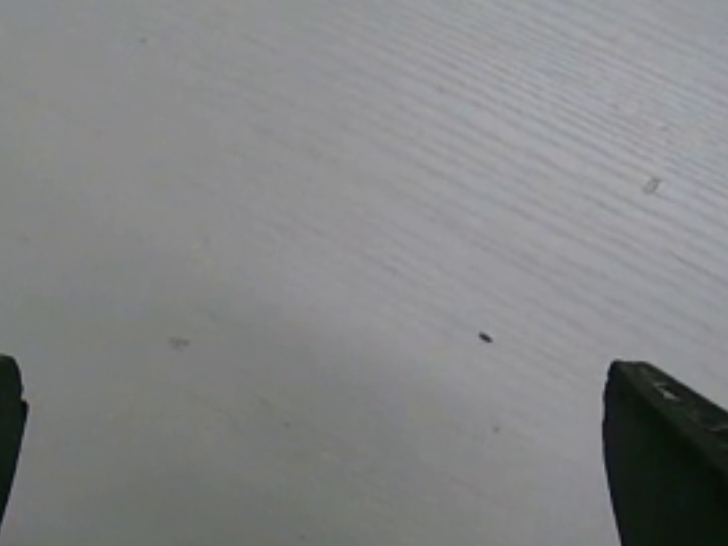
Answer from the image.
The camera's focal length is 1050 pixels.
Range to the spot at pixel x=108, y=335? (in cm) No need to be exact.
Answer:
around 30 centimeters
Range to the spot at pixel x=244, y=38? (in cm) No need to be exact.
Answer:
around 31 centimeters
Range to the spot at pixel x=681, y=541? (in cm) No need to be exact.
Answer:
around 11 centimeters
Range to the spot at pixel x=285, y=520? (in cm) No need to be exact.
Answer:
around 30 centimeters
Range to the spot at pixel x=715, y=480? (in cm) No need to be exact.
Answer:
around 10 centimeters
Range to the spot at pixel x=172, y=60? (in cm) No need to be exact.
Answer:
around 30 centimeters
